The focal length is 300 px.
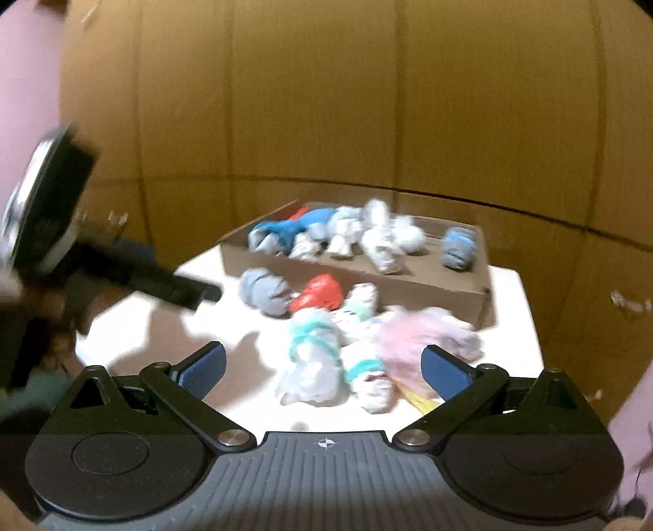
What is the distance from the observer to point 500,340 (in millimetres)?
266

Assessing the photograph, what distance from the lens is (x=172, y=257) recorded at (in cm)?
77.2

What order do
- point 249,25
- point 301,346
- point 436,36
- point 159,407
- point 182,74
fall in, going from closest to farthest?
point 159,407
point 301,346
point 436,36
point 249,25
point 182,74

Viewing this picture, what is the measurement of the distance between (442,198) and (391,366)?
0.337 metres

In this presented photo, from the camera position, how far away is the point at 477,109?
13.91 inches

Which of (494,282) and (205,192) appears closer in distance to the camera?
(494,282)

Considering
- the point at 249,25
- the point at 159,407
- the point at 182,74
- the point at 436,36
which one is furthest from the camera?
the point at 182,74

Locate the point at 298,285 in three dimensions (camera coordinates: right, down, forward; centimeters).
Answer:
(-2.9, 0.5, 33.2)

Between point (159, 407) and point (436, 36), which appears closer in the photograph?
point (159, 407)

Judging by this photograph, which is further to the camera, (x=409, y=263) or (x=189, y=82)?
(x=189, y=82)

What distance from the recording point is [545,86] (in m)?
0.285

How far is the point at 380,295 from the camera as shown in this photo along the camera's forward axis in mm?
296

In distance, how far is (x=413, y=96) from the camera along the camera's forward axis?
383 millimetres

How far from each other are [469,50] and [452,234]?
28.6cm

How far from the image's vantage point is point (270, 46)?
1.382 feet

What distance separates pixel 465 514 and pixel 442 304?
10.06 inches

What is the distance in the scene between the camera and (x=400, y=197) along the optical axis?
467 millimetres

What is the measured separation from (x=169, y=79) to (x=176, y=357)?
64.8 cm

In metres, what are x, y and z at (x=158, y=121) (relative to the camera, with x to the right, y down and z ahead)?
(-0.407, -0.392, 0.591)

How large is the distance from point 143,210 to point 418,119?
2.451ft

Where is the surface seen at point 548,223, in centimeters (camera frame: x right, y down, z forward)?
(35.3, -9.2, 37.9)

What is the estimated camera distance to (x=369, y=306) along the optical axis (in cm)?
27.8

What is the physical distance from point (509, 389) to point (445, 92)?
440mm
